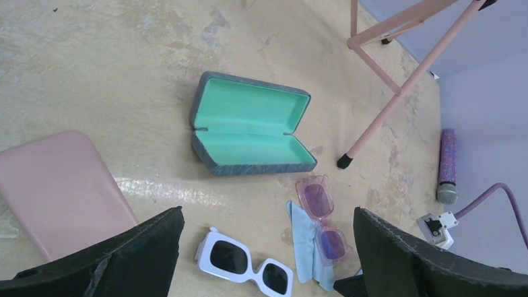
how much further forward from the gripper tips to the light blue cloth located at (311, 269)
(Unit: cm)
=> 9.3 cm.
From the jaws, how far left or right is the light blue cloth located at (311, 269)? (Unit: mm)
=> 51 mm to the right.
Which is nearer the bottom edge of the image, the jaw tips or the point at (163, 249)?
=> The point at (163, 249).
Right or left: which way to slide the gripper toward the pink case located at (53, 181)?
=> Left.
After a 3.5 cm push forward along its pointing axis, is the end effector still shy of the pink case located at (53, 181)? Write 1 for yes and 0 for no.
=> 1
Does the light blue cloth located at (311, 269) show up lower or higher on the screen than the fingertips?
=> Lower.
